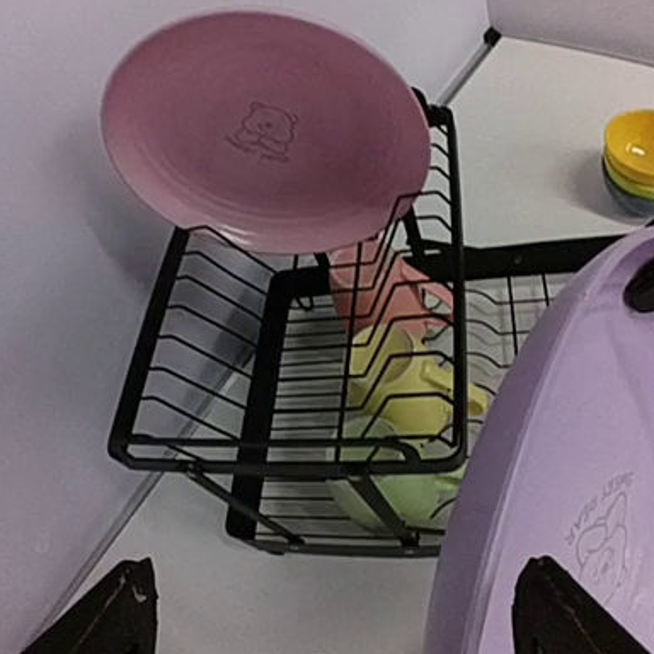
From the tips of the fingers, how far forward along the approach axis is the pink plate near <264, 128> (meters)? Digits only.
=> 0.297
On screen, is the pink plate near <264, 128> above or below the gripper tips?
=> above
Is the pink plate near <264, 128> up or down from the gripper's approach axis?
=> up
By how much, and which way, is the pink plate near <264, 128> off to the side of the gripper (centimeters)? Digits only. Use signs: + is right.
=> -4.4
